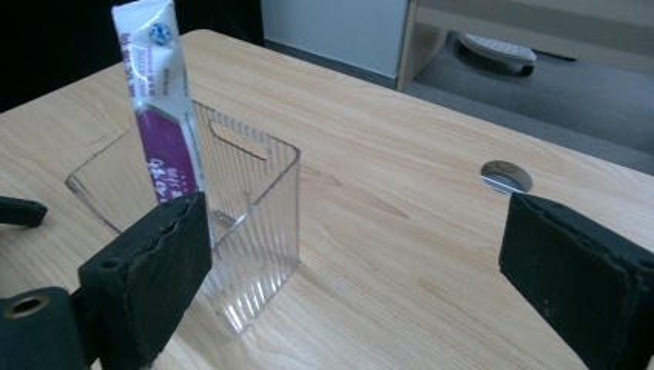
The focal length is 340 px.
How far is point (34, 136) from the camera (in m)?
0.39
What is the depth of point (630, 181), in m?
0.34
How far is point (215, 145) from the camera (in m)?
0.24
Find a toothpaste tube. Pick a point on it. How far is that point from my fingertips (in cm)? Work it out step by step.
Where the fingertips would meet: at (352, 204), depth ≈ 11.2 cm
Toothpaste tube: at (144, 19), depth ≈ 19.0 cm
Ahead = object depth − fingertip depth = 19.0 − 11.2 = 7.8 cm
Right of the fingertips ≈ -11.3 cm
Down from the fingertips ≈ -10.1 cm
Distance = √(ahead² + right² + down²) = √(7.8² + (-11.3)² + (-10.1)²) = 17.0 cm
